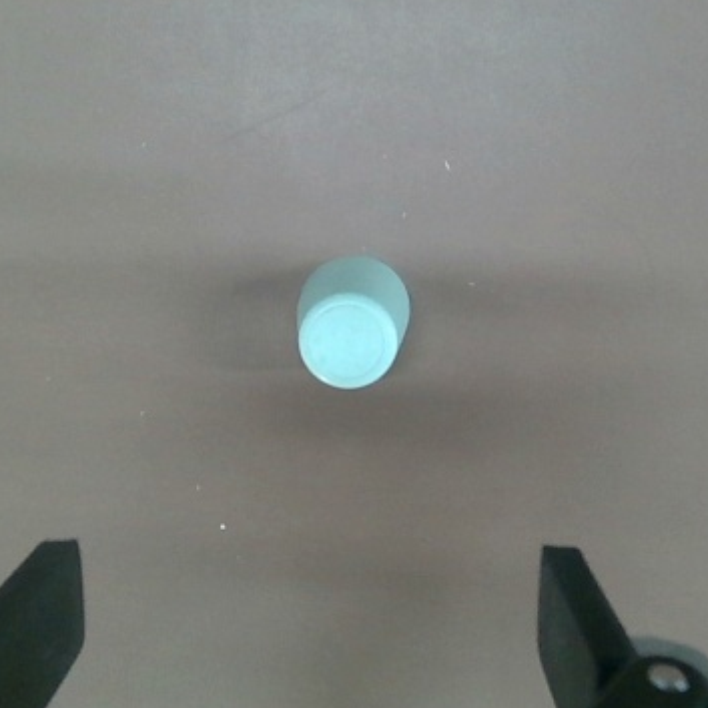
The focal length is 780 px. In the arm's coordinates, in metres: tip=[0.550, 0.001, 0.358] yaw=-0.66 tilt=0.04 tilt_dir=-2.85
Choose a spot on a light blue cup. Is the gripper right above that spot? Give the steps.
Light blue cup: pixel (354, 303)
Where the gripper would land: (358, 313)
Offset right in the picture ≈ -0.002 m
Offset up in the picture ≈ 0.006 m
Picture right, in the arm's axes = (cos(yaw), sin(yaw)) = (cos(-0.66), sin(-0.66)) = (0.790, -0.613)
Picture up, in the arm's axes = (-sin(yaw), cos(yaw)) = (0.613, 0.790)
Move = offset right × picture right + offset up × picture up = -0.002 × (0.790, -0.613) + 0.006 × (0.613, 0.790) = (0.002, 0.006) m
Target = tip + move = (0.550, 0.001) + (0.002, 0.006) = (0.552, 0.007) m
Length of the move = √(0.002² + 0.006²) = 0.006 m
Lined up (within 0.02 m)? 0.006 < 0.02, so yes
